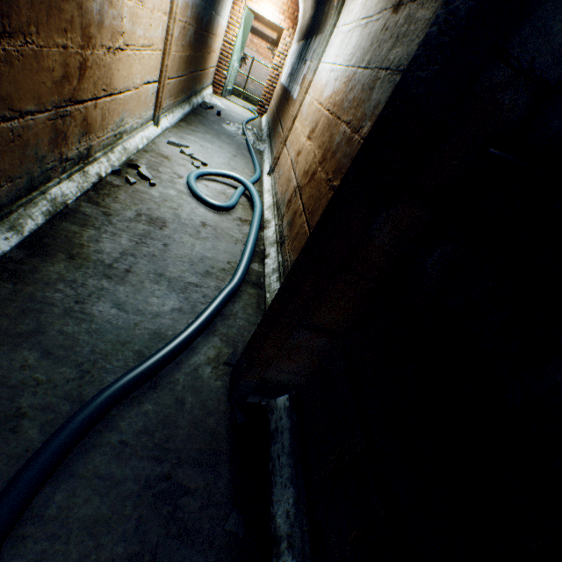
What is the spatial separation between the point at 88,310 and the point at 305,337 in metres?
1.17

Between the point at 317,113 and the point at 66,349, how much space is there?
9.17ft

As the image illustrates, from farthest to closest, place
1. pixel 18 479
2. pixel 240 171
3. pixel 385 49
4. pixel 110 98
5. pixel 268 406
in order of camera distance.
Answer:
pixel 240 171, pixel 110 98, pixel 385 49, pixel 268 406, pixel 18 479

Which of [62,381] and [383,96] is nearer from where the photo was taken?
[62,381]

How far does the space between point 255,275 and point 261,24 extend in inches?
505

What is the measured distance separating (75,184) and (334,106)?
2.11 metres

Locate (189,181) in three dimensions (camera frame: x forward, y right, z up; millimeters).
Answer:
(2994, -978, 1062)

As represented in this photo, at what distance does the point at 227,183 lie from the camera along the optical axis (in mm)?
3607

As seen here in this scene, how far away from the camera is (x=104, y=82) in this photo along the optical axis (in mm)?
2164

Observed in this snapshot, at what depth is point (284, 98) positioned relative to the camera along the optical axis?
18.4 feet

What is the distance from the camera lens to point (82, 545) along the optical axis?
2.94ft

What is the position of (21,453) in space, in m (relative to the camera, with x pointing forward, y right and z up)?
(0.99, -0.92, -0.61)

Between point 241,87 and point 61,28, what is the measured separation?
12.6 m

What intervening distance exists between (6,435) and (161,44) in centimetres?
379

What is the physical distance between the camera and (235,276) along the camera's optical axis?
2.11 metres

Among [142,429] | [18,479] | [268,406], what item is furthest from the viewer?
[268,406]

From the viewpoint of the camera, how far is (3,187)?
1.48m

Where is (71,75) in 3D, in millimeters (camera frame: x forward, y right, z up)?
(1743, -1299, 1272)

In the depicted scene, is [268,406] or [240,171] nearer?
[268,406]

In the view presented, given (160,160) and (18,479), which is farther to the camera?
(160,160)

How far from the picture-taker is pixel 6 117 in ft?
4.46

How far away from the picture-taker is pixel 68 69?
1.69m

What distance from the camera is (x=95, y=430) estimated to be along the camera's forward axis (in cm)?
113
